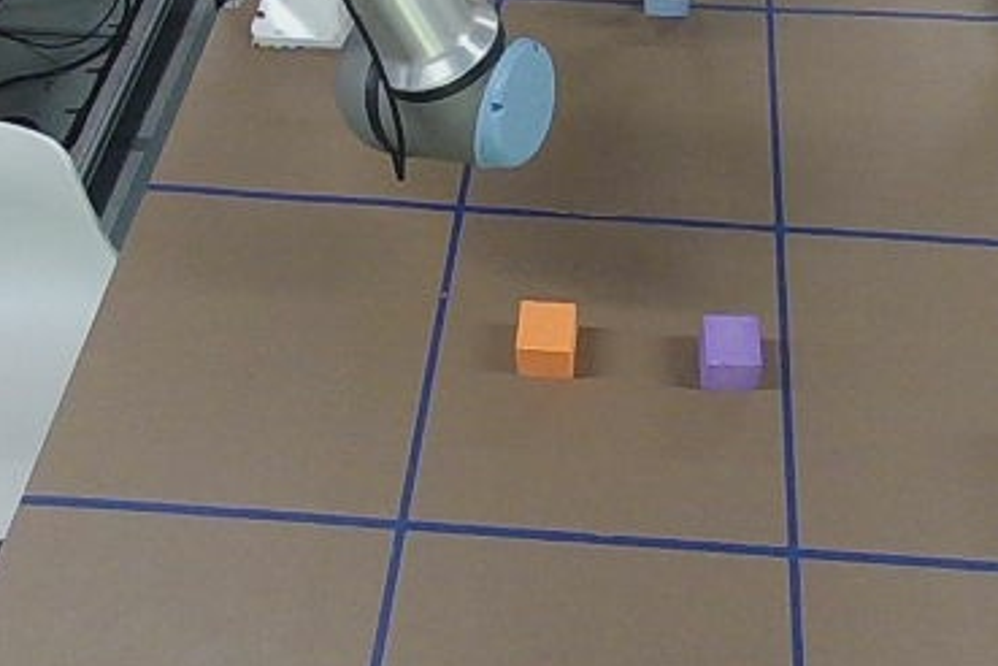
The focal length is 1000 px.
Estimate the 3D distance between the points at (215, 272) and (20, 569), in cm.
37.1
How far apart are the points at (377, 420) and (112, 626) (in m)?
0.313
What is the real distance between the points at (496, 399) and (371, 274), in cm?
22.6
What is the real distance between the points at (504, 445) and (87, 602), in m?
0.430
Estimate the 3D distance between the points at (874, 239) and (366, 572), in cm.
70.0
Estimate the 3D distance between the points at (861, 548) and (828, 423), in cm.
13.8
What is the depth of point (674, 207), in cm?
125.4
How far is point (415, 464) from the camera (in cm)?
105.7
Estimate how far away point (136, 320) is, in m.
1.151
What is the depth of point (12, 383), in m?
1.559
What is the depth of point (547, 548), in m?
1.004
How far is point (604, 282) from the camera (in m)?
1.185
